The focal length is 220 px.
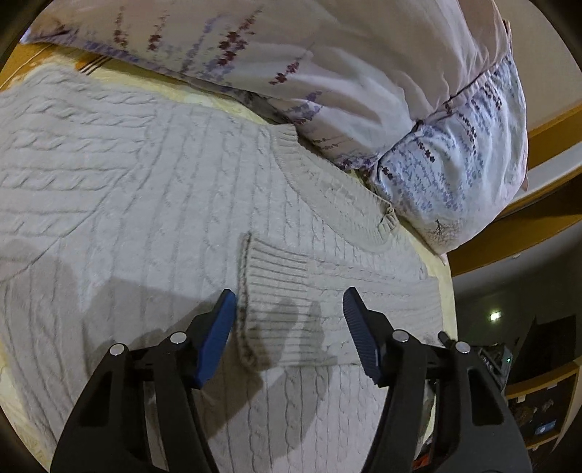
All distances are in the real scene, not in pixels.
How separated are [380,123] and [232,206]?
0.580ft

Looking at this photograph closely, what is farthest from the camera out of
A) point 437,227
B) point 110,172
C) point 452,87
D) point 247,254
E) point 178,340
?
point 437,227

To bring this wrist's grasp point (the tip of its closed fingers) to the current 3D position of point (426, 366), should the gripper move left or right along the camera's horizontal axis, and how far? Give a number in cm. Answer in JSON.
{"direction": "right", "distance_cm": 4.4}

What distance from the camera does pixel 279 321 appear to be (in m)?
0.135

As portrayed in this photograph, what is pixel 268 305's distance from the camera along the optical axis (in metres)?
0.134

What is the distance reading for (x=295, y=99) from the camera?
0.572ft

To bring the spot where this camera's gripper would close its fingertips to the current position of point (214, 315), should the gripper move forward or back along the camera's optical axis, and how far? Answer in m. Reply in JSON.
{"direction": "back", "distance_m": 0.045}

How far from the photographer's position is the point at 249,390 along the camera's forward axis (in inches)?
4.09

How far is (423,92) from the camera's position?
0.594 feet

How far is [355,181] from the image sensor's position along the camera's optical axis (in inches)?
10.67

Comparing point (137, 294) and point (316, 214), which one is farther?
point (316, 214)

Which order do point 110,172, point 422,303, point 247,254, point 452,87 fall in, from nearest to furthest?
point 110,172 < point 247,254 < point 452,87 < point 422,303

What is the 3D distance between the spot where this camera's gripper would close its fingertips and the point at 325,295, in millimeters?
50

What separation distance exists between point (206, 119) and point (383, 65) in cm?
16.7

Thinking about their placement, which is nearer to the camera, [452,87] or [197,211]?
[197,211]

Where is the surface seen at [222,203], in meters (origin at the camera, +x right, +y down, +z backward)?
(-0.042, -0.020, -0.134)

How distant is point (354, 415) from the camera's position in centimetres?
14.5

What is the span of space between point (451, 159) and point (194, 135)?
31.0 cm

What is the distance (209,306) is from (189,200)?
0.201 feet

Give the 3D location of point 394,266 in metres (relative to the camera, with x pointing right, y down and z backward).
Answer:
(0.137, 0.040, -0.271)

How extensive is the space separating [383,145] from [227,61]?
19.1cm

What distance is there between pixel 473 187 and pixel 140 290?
1.406 ft

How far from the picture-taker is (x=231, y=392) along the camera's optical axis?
9.7 centimetres

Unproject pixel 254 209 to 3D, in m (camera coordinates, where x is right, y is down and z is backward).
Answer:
(-0.024, -0.018, -0.151)

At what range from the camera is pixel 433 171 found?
0.255m

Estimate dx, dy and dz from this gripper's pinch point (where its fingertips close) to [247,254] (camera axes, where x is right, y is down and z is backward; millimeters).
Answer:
(-26, -24, -5)

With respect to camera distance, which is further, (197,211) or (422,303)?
(422,303)
